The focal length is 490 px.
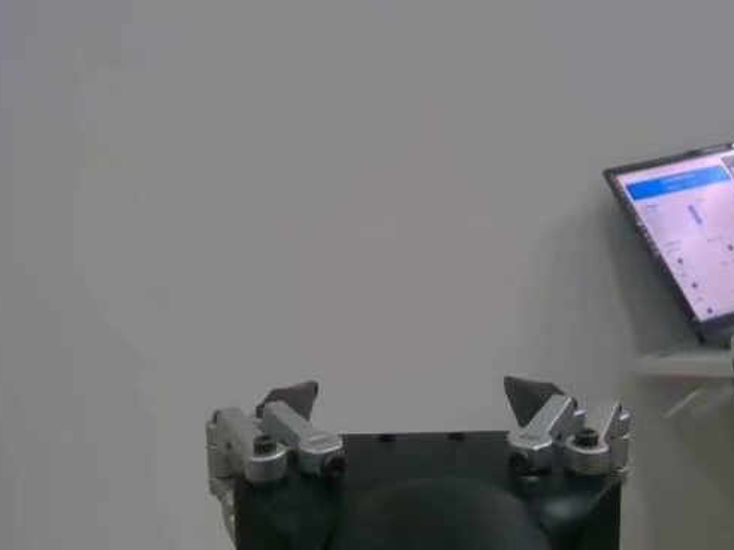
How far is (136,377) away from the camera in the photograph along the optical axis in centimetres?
55.9

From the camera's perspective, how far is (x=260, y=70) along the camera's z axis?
0.62 metres

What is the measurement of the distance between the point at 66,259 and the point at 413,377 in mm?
416

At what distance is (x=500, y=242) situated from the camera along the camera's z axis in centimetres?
62.7

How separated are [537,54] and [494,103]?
104 mm

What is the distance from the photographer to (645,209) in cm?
60.6

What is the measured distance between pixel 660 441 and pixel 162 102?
0.76 m

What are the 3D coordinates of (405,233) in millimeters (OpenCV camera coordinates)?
(49, -51, 614)

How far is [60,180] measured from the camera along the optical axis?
577 mm

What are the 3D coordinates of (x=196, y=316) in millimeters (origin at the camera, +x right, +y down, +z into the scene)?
(-193, 47, 573)

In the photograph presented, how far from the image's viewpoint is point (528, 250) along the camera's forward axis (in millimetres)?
631

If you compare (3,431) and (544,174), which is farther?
(544,174)

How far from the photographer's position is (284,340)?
578 millimetres

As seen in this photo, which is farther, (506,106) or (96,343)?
(506,106)

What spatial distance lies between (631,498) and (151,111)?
2.495ft

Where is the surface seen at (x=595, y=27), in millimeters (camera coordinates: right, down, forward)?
(331, -358, 693)

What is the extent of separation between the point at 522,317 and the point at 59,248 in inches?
21.63

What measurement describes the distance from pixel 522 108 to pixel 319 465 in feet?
2.05

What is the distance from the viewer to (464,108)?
64.7 cm

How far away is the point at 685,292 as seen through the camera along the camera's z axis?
556 millimetres

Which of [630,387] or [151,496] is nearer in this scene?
[151,496]
